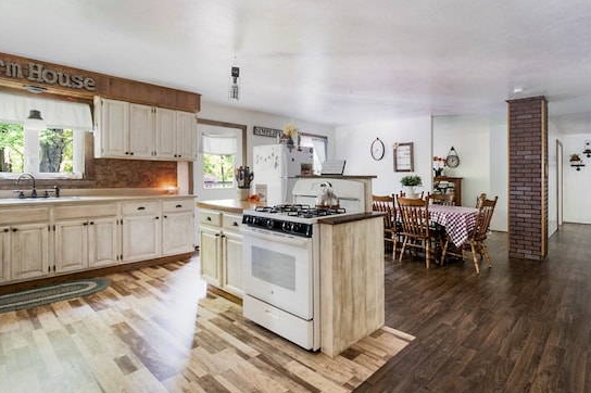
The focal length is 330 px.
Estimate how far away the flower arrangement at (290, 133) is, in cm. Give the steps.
Edge pixels: (290, 122), (290, 145)
Physical size ≈ 27.2 cm
Apparent size = 145 - 122 = 23 px
Depth = focal length × physical size / apparent size = 330 × 27.2 / 23 = 390.3 cm
